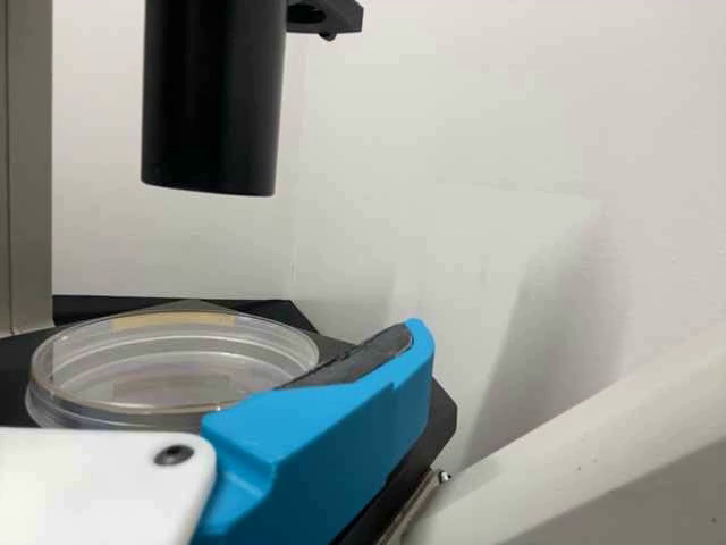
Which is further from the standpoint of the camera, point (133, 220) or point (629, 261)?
point (133, 220)

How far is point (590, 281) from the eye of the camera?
1.320 feet

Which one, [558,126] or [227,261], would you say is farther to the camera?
[227,261]

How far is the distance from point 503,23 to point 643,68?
0.16 m

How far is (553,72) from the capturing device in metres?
0.42

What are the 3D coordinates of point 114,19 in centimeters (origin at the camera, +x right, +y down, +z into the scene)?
(-34.7, -35.1, 71.6)

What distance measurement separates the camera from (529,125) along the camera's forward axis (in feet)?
1.48

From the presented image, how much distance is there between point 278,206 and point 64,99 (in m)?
0.35

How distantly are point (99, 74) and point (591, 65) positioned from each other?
0.66 meters

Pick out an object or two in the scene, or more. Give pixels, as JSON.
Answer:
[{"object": "petri dish", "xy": [171, 375]}]

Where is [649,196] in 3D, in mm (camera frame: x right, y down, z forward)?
(198, -52, 356)

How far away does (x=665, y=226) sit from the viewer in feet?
1.14

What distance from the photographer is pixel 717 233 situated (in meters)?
0.32

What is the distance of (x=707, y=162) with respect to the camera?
1.052 feet

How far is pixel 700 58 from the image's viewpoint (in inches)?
12.51

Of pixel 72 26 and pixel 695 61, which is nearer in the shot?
pixel 695 61

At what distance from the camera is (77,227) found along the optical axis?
0.79m

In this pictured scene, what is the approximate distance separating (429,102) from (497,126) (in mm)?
108
